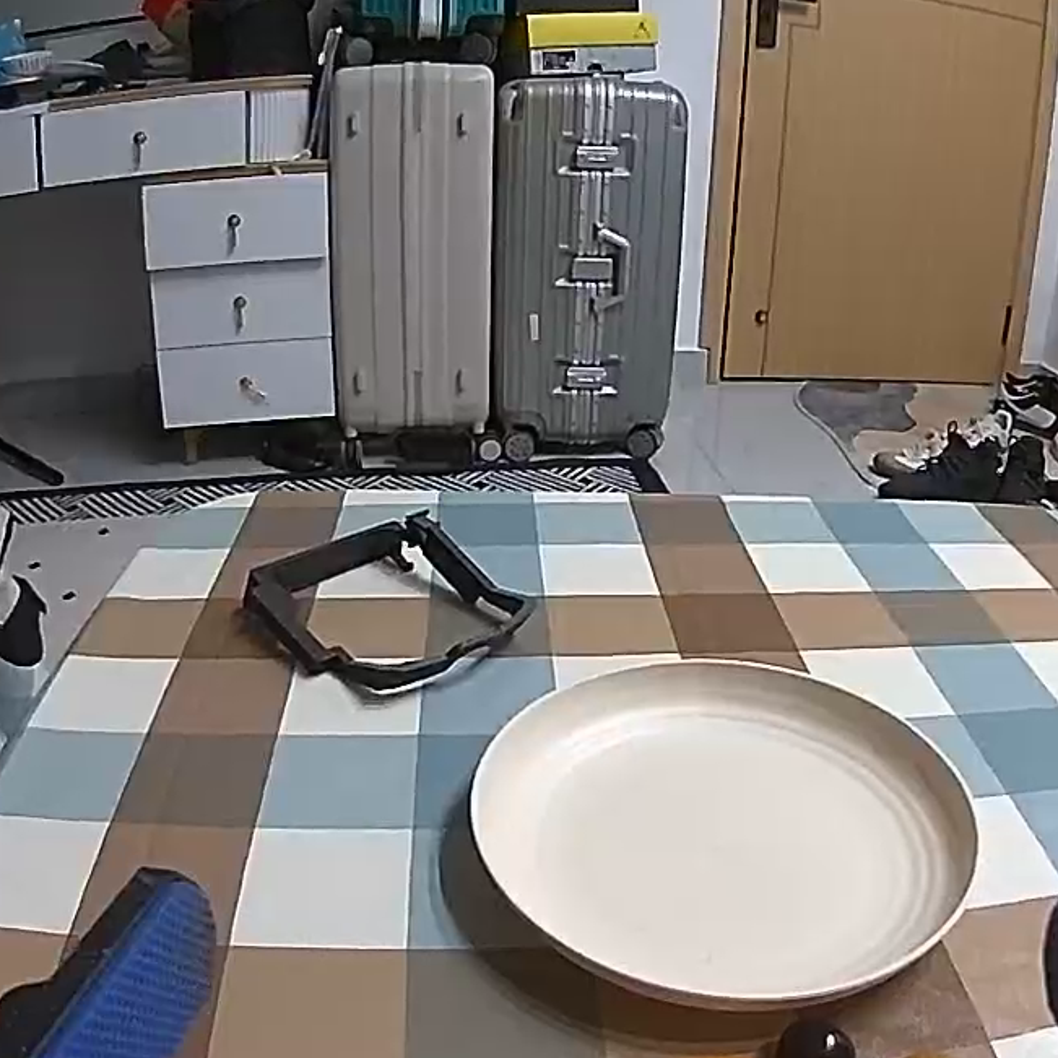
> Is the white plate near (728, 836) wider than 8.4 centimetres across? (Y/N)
Y
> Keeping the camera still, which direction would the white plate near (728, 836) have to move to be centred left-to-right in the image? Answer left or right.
left
